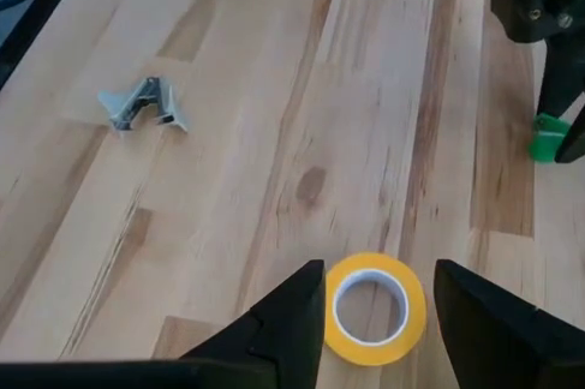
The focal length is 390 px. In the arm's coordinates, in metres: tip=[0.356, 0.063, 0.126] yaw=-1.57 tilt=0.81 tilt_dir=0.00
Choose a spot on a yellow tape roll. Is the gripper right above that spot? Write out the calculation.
Yellow tape roll: at (366, 267)
Spot straight below the gripper: (367, 339)
Error right in the picture ~ 0.000 m
Error up in the picture ~ 0.036 m
Picture right, in the arm's axes = (cos(yaw), sin(yaw)) = (cos(-1.57), sin(-1.57)) = (0.001, -1.000)
Picture up, in the arm's axes = (-sin(yaw), cos(yaw)) = (1.000, 0.001)
Move = error right * picture right + error up * picture up = 0.000 * (0.001, -1.000) + 0.036 * (1.000, 0.001) = (0.036, 0.000) m
New position = tip + move = (0.356, 0.063) + (0.036, 0.000) = (0.392, 0.063) m
Distance to move = sqrt(0.036**2 + 0.000**2) = 0.036 m
Lined up (within 0.02 m)? 0.036 >= 0.02, so no
